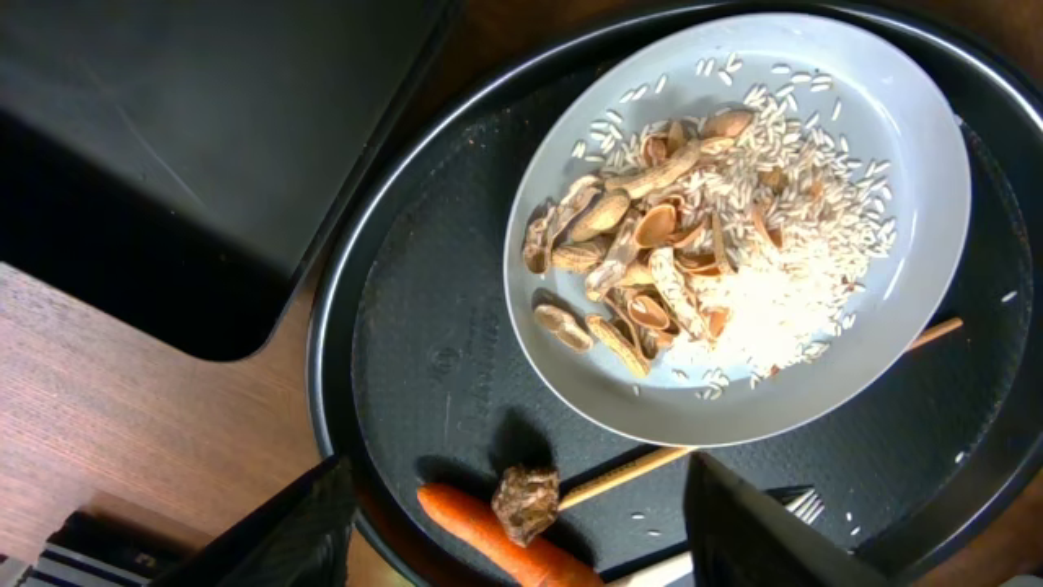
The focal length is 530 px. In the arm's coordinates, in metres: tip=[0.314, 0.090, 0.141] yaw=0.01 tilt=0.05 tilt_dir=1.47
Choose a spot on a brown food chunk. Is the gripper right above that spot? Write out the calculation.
Brown food chunk: pixel (525, 501)
Going straight down, the gripper lands at: (519, 245)
Error right in the picture ≈ 0.005 m
Error up in the picture ≈ -0.136 m
Picture right, in the arm's axes = (cos(yaw), sin(yaw)) = (cos(0.01), sin(0.01)) = (1.000, 0.010)
Picture up, in the arm's axes = (-sin(yaw), cos(yaw)) = (-0.010, 1.000)
Move = error right × picture right + error up × picture up = 0.005 × (1.000, 0.010) + (-0.136) × (-0.010, 1.000) = (0.006, -0.136) m
Target = tip + move = (0.314, 0.090) + (0.006, -0.136) = (0.320, -0.046) m
Distance to move = √(0.006² + (-0.136)²) = 0.136 m
Lined up (within 0.02 m)? 0.136 ≥ 0.02, so no
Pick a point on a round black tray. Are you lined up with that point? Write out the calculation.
Round black tray: pixel (351, 326)
Going straight down, the gripper lands at: (519, 245)
Error right in the picture ≈ -0.078 m
Error up in the picture ≈ -0.044 m
Picture right, in the arm's axes = (cos(yaw), sin(yaw)) = (cos(0.01), sin(0.01)) = (1.000, 0.010)
Picture up, in the arm's axes = (-sin(yaw), cos(yaw)) = (-0.010, 1.000)
Move = error right × picture right + error up × picture up = -0.078 × (1.000, 0.010) + (-0.044) × (-0.010, 1.000) = (-0.078, -0.045) m
Target = tip + move = (0.314, 0.090) + (-0.078, -0.045) = (0.236, 0.045) m
Distance to move = √((-0.078)² + (-0.045)²) = 0.090 m
Lined up (within 0.02 m)? 0.090 ≥ 0.02, so no
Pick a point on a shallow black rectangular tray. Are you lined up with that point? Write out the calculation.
Shallow black rectangular tray: pixel (196, 147)
Going straight down, the gripper lands at: (519, 245)
Error right in the picture ≈ -0.134 m
Error up in the picture ≈ 0.037 m
Picture right, in the arm's axes = (cos(yaw), sin(yaw)) = (cos(0.01), sin(0.01)) = (1.000, 0.010)
Picture up, in the arm's axes = (-sin(yaw), cos(yaw)) = (-0.010, 1.000)
Move = error right × picture right + error up × picture up = -0.134 × (1.000, 0.010) + 0.037 × (-0.010, 1.000) = (-0.134, 0.036) m
Target = tip + move = (0.314, 0.090) + (-0.134, 0.036) = (0.180, 0.126) m
Distance to move = √((-0.134)² + 0.036²) = 0.139 m
Lined up (within 0.02 m)? 0.139 ≥ 0.02, so no
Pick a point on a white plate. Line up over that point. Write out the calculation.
White plate: pixel (932, 155)
Going straight down, the gripper lands at: (519, 245)
Error right in the picture ≈ 0.161 m
Error up in the picture ≈ 0.039 m
Picture right, in the arm's axes = (cos(yaw), sin(yaw)) = (cos(0.01), sin(0.01)) = (1.000, 0.010)
Picture up, in the arm's axes = (-sin(yaw), cos(yaw)) = (-0.010, 1.000)
Move = error right × picture right + error up × picture up = 0.161 × (1.000, 0.010) + 0.039 × (-0.010, 1.000) = (0.161, 0.041) m
Target = tip + move = (0.314, 0.090) + (0.161, 0.041) = (0.475, 0.131) m
Distance to move = √(0.161² + 0.041²) = 0.166 m
Already lined up (within 0.02 m)? 0.166 ≥ 0.02, so no
